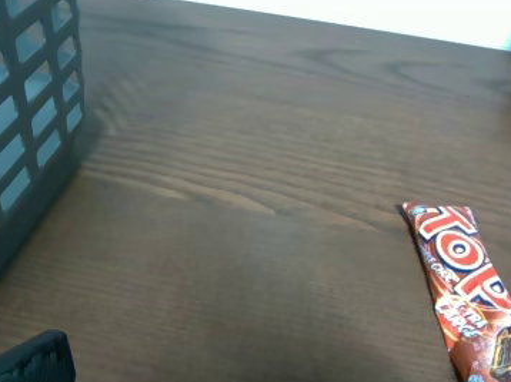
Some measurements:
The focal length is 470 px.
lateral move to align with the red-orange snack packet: Right by 10cm
